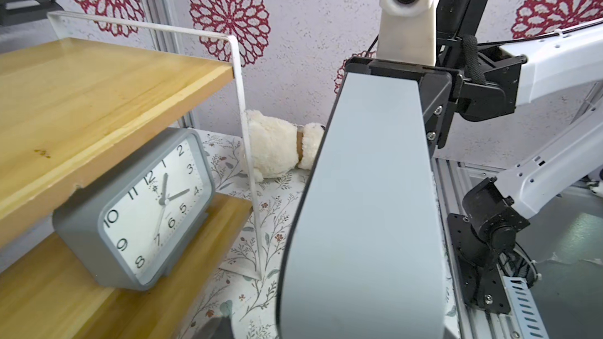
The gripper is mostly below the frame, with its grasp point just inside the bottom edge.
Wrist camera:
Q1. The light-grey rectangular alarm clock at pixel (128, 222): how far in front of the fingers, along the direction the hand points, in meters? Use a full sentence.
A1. The approach depth from the fingertips to the light-grey rectangular alarm clock at pixel (128, 222) is about 0.134m.

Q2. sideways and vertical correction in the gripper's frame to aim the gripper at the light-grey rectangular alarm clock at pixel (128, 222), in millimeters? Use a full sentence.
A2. The sideways and vertical offset from the gripper's axis to the light-grey rectangular alarm clock at pixel (128, 222) is 173mm left and 57mm down.

